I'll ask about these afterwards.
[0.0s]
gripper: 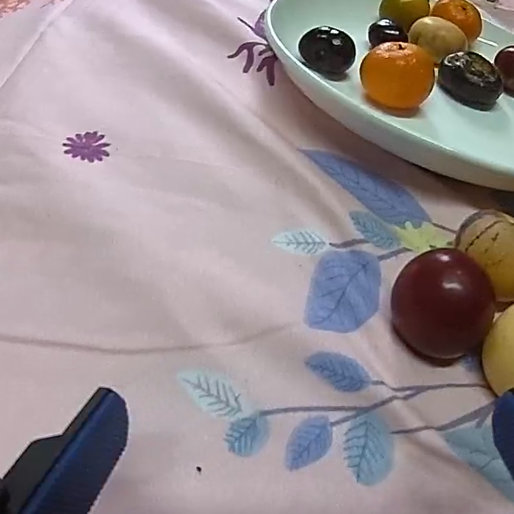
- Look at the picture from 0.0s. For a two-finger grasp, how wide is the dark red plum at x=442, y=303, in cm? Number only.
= 3.9
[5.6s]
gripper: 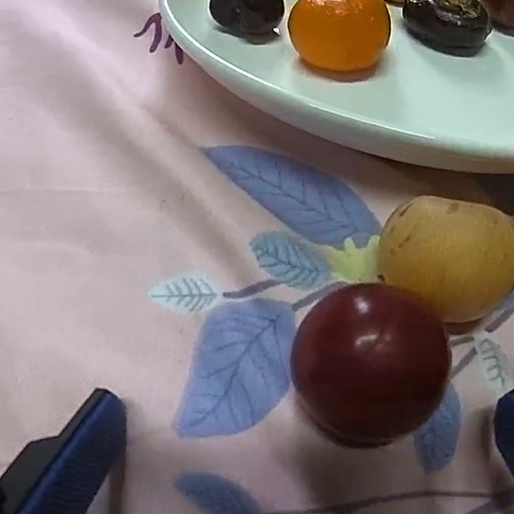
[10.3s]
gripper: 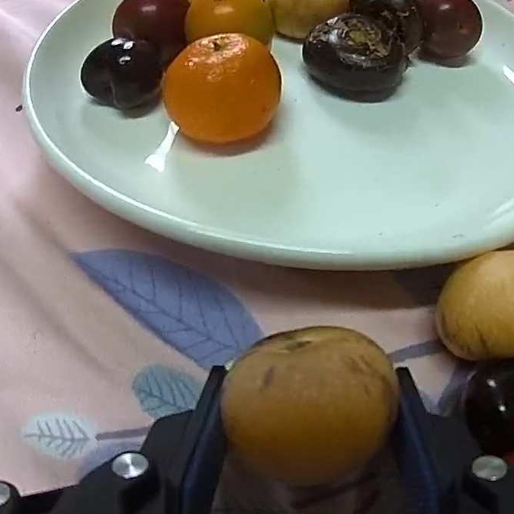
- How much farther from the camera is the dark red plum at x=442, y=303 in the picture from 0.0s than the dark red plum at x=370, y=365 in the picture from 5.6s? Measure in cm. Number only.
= 6.0
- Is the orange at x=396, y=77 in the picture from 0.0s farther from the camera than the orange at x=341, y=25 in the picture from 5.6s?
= Yes.
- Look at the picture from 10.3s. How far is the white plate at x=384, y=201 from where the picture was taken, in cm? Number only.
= 16.9
